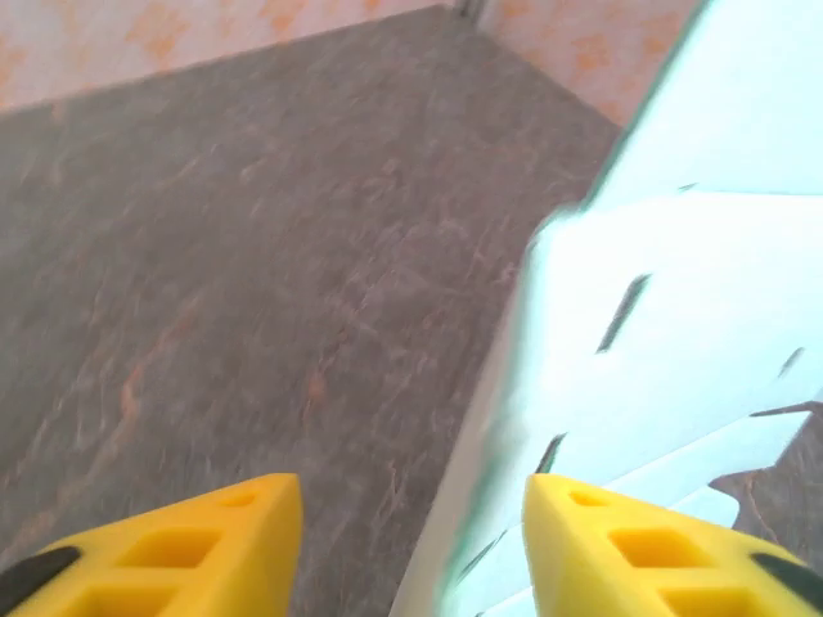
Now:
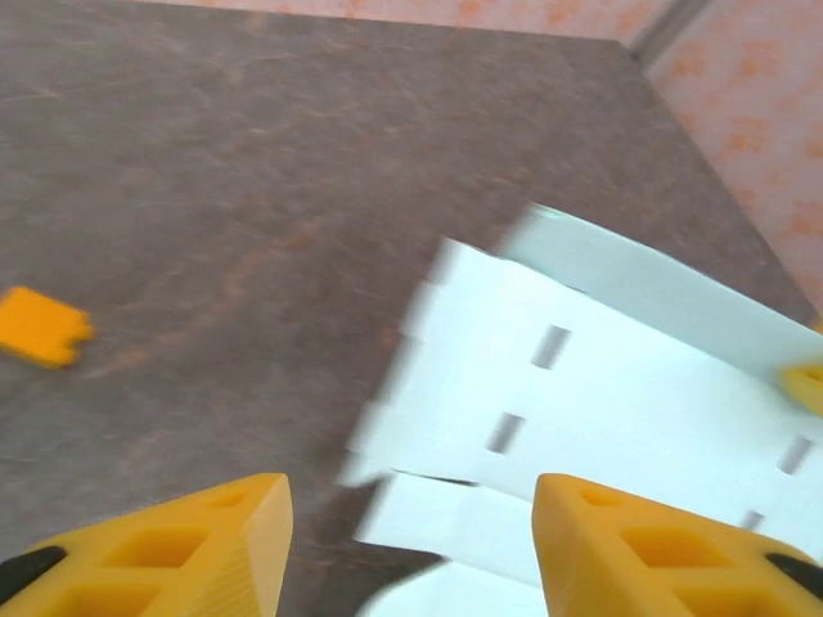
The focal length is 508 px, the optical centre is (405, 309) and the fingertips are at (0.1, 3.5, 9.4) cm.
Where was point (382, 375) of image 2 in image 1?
[322, 426]
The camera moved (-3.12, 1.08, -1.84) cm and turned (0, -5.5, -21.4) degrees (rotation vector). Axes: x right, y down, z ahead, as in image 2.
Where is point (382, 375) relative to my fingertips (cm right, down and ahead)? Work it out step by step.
In image 1: (322, 426)
Lens distortion: small
Without the rotation = (322, 426) rotated by (0, 5.5, 21.4) degrees = (334, 395)
Parallax in x = 334 - 382 = -48 px
Pixels from centre = 334 - 405 = -71 px
Depth = (focal length × move right - pixels from centre × move ahead) / parallax = (508 × (-3.12) - (-71) × (-1.84)) / (-48) = (-1584.96 - 130.64) / (-48) = -1715.6 / (-48) = 35.7 cm
Right of the camera = (x - centre x) × depth / focal length = (382 - 405) × 35.7 / 508 = -1.6 cm
Down from the camera = (y - centre y) × depth / focal length = (375 - 309) × 35.7 / 508 = 4.6 cm
From the fingertips = (right, down, depth) - fingertips = (-1.6, 4.6, 35.7) - (0.1, 3.5, 9.4) = (-1.7, 1.1, 26.3) cm
Would the fingertips close on that exact spot? no
